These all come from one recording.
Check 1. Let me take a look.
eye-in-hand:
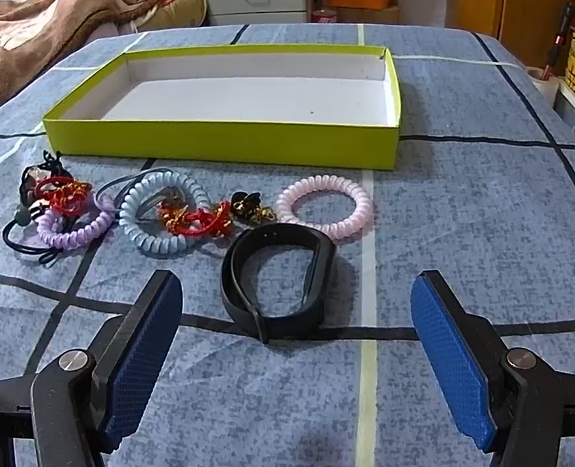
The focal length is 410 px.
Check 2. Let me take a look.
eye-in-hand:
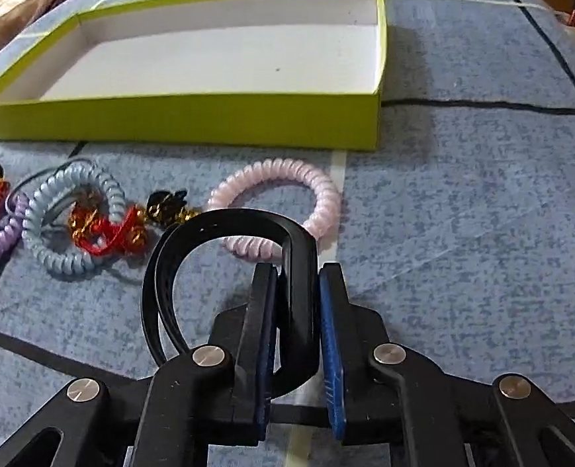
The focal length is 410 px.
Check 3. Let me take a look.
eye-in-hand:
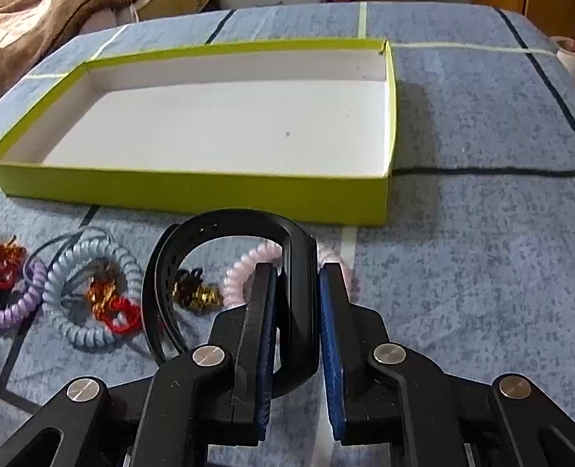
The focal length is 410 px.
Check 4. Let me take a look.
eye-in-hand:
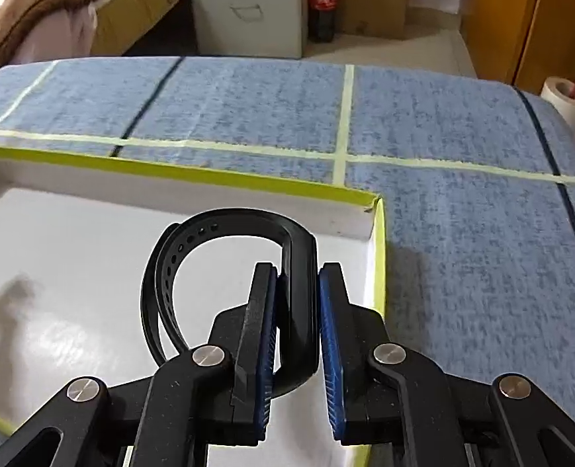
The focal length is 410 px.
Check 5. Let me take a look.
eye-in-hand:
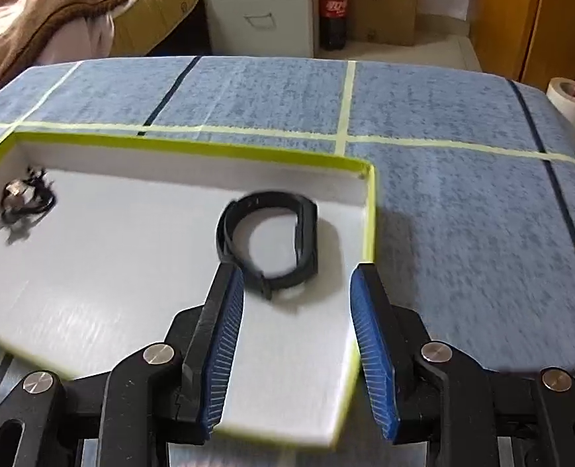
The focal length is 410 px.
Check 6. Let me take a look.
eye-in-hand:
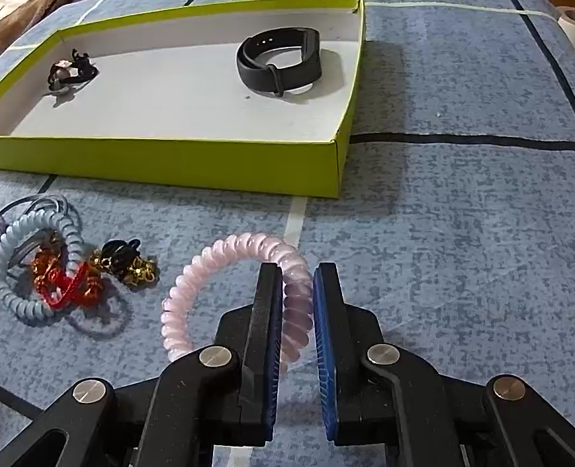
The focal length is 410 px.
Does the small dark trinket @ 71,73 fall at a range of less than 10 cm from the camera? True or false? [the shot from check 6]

False.

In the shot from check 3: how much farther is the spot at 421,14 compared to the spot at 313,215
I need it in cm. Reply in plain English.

Just about 16.4 cm.

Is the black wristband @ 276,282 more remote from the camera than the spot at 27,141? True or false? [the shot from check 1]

False.

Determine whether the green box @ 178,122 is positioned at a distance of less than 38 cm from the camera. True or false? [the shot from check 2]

True.

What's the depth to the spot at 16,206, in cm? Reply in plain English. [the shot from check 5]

That's 23.7 cm.

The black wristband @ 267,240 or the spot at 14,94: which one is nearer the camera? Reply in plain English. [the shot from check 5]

Pretty sure it's the black wristband @ 267,240.

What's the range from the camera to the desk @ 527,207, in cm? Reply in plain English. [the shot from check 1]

Its depth is about 22.5 cm.

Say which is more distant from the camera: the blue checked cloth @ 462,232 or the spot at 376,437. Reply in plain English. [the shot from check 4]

I'd go with the blue checked cloth @ 462,232.

